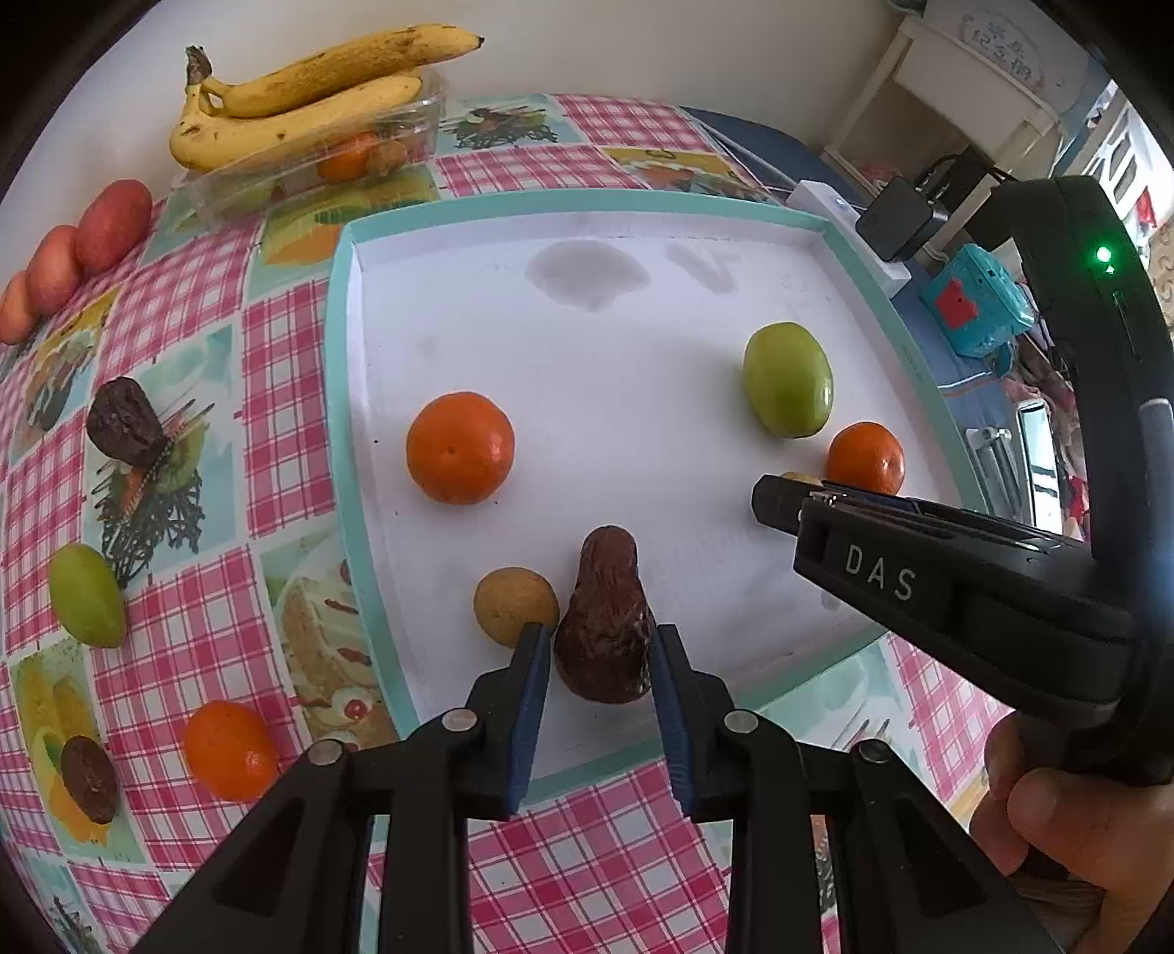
Relative to the white tray at column 345, row 409, which way is the green fruit at column 788, row 379 in the photo: right or left? Right
Relative to the green fruit at column 788, row 379, is the wrinkled brown date at column 604, row 623 up or down in the image? Down
Which horizontal direction in the frame leads the wrinkled brown date at column 604, row 623 to the white tray at column 345, row 409? Left
Measured from the camera's view, what's the offset of the small tan fruit at column 513, row 605 from the green fruit at column 788, row 379 in left/right, up/down and forward/back? Report lengths in meters. Left by 0.100m, down by 0.080m, back by 0.036m
